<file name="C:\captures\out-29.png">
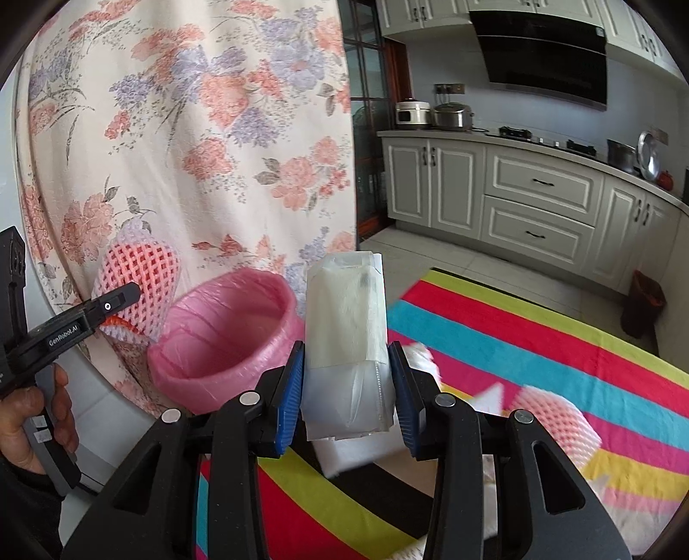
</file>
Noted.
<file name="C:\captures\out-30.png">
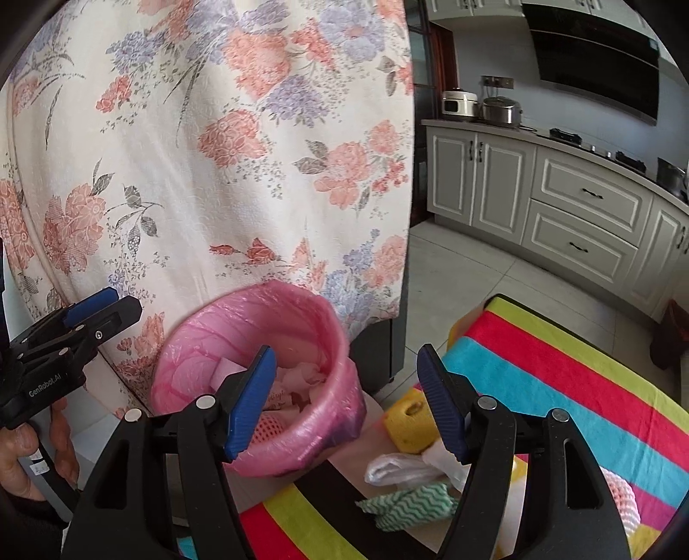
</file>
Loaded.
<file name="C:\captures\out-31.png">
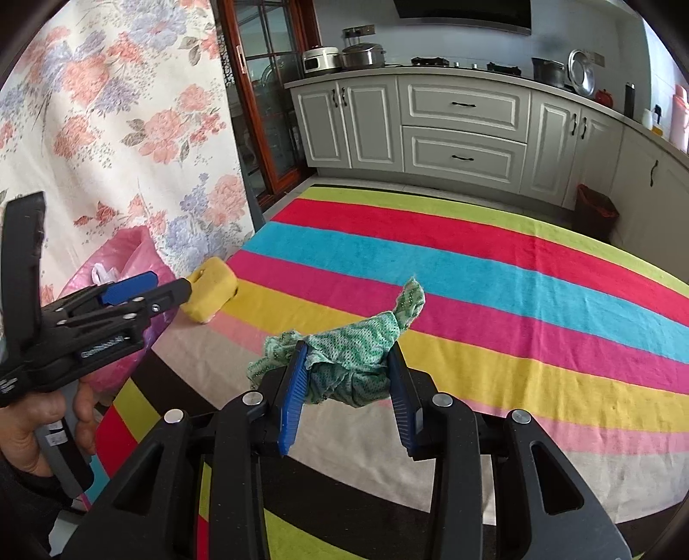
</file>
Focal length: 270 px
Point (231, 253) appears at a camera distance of 0.62 m.
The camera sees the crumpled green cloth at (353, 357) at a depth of 0.11 m.
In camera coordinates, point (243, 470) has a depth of 0.05 m.
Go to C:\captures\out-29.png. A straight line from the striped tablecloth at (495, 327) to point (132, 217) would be 0.59 m long.
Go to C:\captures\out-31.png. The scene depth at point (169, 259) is 0.44 m.
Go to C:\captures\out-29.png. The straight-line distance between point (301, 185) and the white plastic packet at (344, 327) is 0.47 m.
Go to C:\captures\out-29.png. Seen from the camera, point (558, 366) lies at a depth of 0.27 m.
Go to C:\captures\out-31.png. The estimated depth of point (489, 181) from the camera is 1.31 m.
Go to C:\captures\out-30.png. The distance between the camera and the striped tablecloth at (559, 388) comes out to 0.24 m.
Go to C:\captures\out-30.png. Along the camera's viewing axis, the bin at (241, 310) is 0.37 m out.
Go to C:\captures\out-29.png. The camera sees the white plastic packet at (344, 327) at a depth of 0.11 m.
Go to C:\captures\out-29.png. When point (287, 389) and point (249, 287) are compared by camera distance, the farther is point (249, 287).
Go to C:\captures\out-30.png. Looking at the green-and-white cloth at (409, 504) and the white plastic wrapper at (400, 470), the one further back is the white plastic wrapper.
